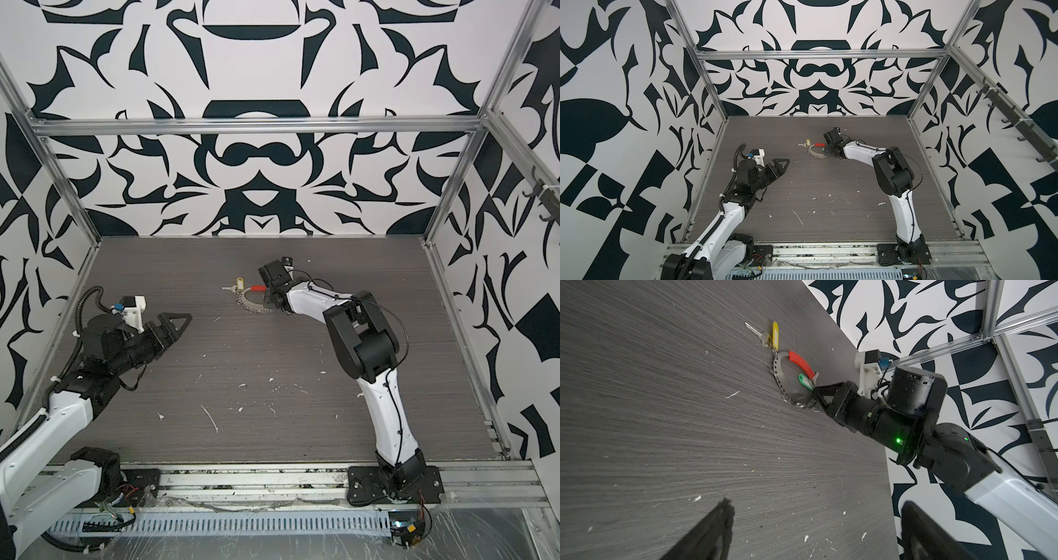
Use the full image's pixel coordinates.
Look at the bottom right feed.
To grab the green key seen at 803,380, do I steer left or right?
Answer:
left
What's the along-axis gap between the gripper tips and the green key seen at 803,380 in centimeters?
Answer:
31.3
